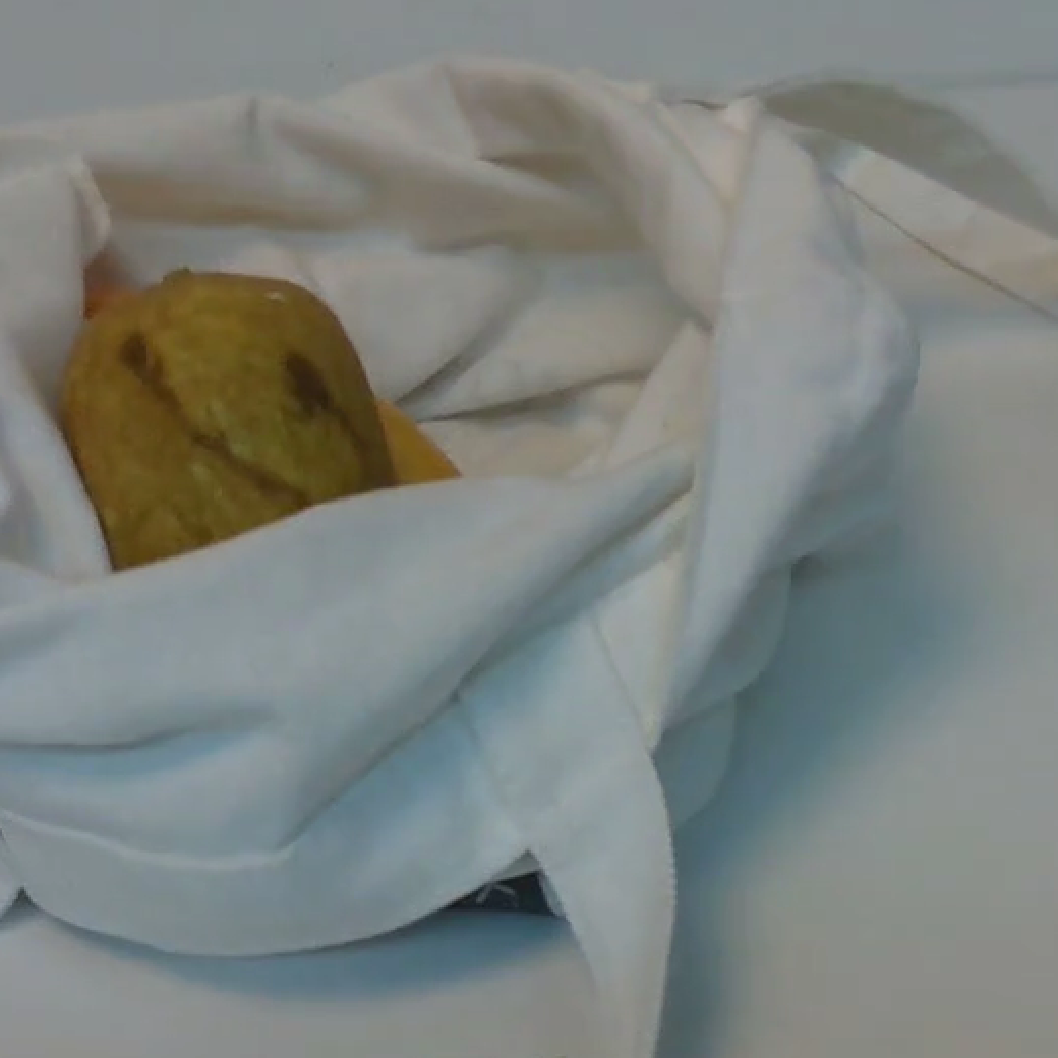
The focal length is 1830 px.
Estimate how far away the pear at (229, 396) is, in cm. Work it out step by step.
Actual size ≈ 4.8 cm
Opposite edges: (69, 451), (357, 354)
Size in pixels = √((357 − 69)² + (451 − 354)²) = 304 px
Distance from the camera = focal length × actual size ÷ size in pixels = 1830 × 4.8 ÷ 304 = 28.9 cm
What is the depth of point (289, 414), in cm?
28.1
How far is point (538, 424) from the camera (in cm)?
40.9
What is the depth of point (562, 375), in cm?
40.5
